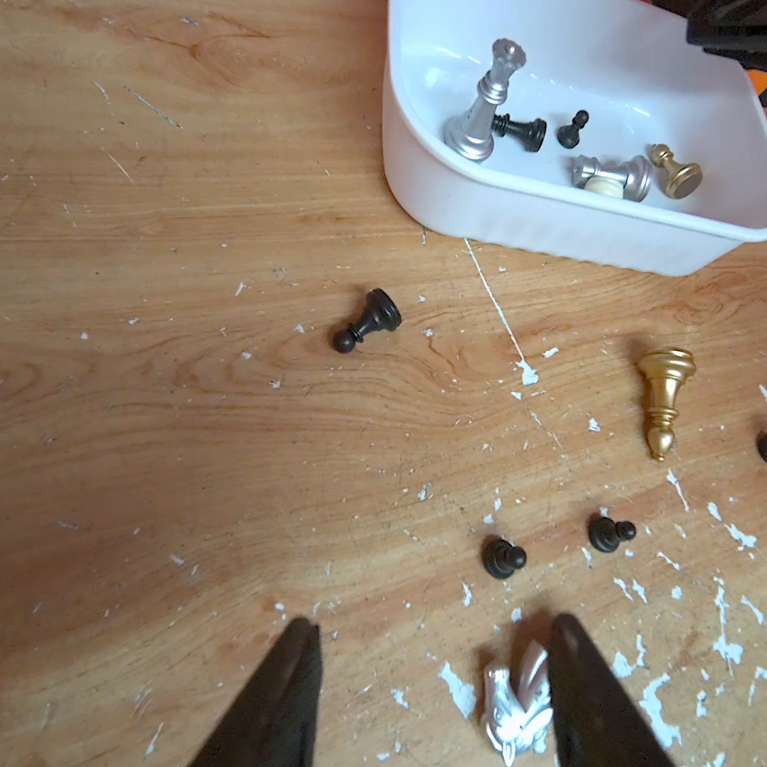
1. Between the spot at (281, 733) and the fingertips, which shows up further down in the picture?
The spot at (281, 733).
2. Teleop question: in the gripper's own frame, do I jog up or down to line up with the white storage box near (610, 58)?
Up.
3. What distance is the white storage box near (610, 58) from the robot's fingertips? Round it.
Around 37 cm.
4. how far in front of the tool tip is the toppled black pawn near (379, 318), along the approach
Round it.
Around 16 cm.
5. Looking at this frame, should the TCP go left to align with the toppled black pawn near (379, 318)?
Yes.
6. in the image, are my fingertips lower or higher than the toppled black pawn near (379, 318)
Lower.
